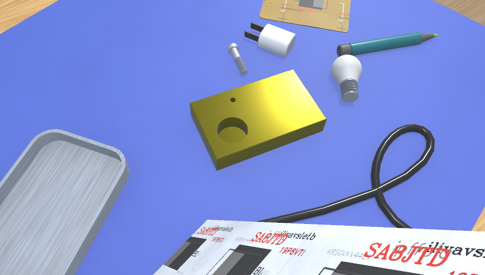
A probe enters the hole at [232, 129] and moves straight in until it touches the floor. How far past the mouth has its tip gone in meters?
0.013

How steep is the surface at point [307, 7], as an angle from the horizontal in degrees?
0

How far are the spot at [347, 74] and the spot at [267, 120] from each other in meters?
0.081

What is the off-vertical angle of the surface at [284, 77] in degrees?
90

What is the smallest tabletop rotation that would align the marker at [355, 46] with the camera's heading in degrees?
72

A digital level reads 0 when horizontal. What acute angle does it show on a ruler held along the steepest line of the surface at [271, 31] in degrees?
1

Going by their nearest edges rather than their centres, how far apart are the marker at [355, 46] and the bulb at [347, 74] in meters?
0.011

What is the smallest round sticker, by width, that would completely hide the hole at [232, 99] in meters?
0.004

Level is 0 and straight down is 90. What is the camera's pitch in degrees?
57

